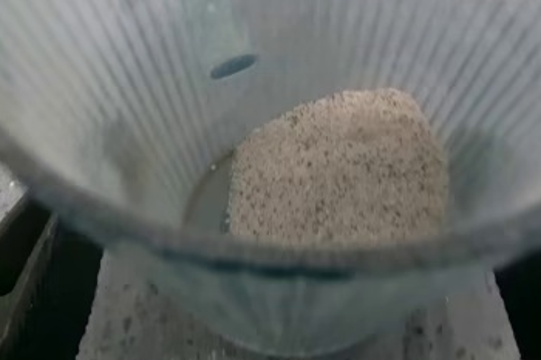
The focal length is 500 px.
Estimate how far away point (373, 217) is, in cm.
14.3
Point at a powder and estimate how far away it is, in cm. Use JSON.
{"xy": [340, 167], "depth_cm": 15.1}
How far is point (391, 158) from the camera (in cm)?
15.0
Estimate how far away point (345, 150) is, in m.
0.153
